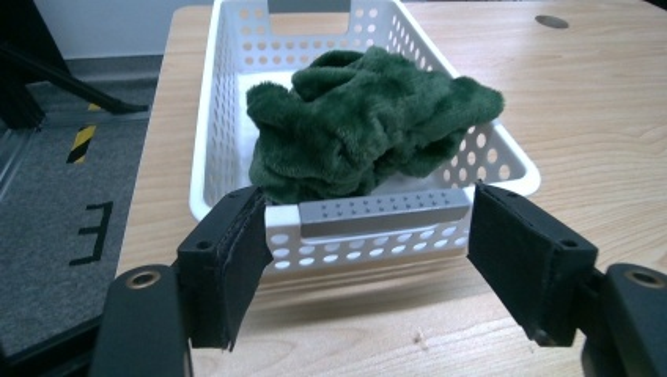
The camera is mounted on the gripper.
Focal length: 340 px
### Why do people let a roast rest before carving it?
Resting helps the meat keep more of its juices when it is cut.

### how wide would u say the cloth at x=370, y=118 is
Give it in inches.
3.2 inches.

### Depth reading at the cloth at x=370, y=118, in inches?
6.9 inches.

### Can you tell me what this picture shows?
A robot gripper's black jaws are at the near end of a white perforated basket with a fuzzy dark green cloth in it, on a light wooden table.

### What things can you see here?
A basket, a fuzzy cloth, a table and gripper jaws

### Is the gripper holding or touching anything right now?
It seems to be gripping the basket's near edge

